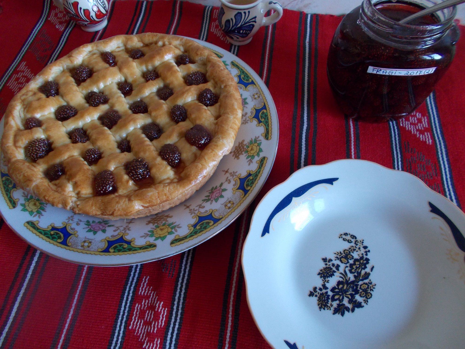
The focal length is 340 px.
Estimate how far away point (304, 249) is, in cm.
29.8
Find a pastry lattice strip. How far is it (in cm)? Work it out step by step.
Position in the image: (127, 119)
Edges: (19, 147), (215, 87)
Apparent size = √((215 − 19)² + (147 − 87)²) = 205 px
Real size ≈ 20.7 cm
Distance = focal length × real size ÷ apparent size = 340 × 20.7 ÷ 205 = 34.3 cm
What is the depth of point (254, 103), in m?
0.369
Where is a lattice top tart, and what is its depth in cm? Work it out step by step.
Position in the image: (122, 126)
Edges: (5, 157), (239, 94)
Apparent size = √((239 − 5)² + (157 − 94)²) = 242 px
Real size ≈ 24.1 cm
Distance = focal length × real size ÷ apparent size = 340 × 24.1 ÷ 242 = 33.9 cm
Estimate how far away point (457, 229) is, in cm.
28.0
